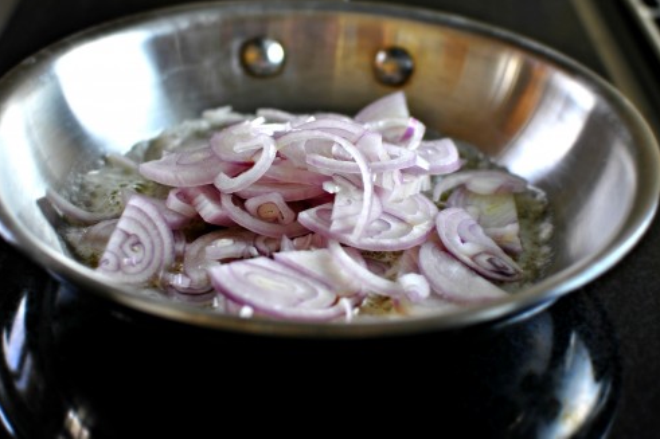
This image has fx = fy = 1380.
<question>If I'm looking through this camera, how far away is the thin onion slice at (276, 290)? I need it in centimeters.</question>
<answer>Around 39.0 centimeters</answer>
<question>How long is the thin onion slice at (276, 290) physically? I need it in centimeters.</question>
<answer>Around 4.0 centimeters</answer>
